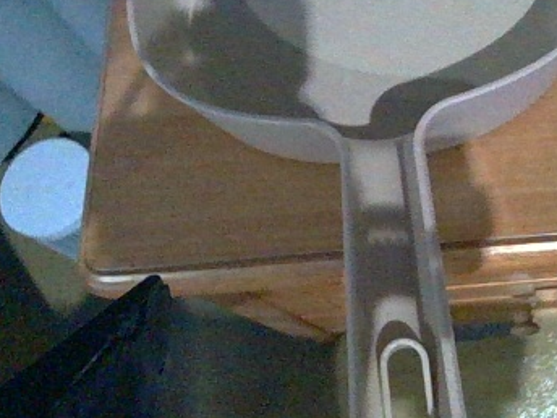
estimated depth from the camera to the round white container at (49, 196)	713 mm
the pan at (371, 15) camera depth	321 mm
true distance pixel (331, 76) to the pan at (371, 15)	40 mm
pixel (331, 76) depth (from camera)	315 mm
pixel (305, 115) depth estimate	309 mm
